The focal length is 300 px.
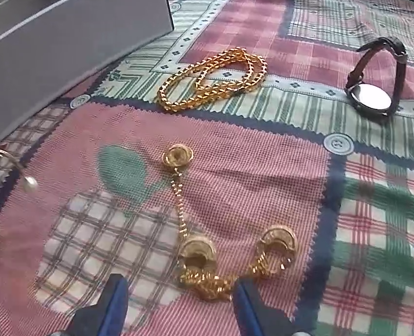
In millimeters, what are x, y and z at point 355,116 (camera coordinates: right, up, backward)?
(125, 45, -226)

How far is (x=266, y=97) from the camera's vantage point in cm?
25.1

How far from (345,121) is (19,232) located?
0.27 meters

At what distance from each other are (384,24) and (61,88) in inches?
17.13

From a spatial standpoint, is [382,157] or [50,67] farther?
[50,67]

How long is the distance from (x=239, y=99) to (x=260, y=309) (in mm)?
197

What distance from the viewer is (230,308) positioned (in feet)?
0.48

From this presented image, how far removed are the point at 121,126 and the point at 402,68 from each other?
239 mm

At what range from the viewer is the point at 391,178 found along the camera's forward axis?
187mm

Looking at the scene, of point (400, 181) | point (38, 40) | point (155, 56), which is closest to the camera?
point (400, 181)

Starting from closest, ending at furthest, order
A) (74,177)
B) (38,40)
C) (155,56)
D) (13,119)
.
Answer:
(74,177)
(38,40)
(13,119)
(155,56)

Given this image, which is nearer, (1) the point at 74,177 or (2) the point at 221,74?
(1) the point at 74,177

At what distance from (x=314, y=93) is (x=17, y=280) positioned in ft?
0.92

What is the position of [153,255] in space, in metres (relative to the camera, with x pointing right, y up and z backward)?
(-0.032, -0.052, -0.170)

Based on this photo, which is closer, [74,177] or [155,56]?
[74,177]

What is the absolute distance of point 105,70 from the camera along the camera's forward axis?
320 millimetres

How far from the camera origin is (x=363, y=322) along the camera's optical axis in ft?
0.42

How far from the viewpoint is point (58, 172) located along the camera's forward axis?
0.22 meters

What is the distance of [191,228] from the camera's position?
179mm

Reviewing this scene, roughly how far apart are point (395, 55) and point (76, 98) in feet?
0.99

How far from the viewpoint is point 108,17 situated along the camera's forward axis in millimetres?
292

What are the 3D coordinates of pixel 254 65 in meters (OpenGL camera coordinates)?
(0.049, 0.103, -0.287)

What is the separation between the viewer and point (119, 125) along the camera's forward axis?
250 millimetres
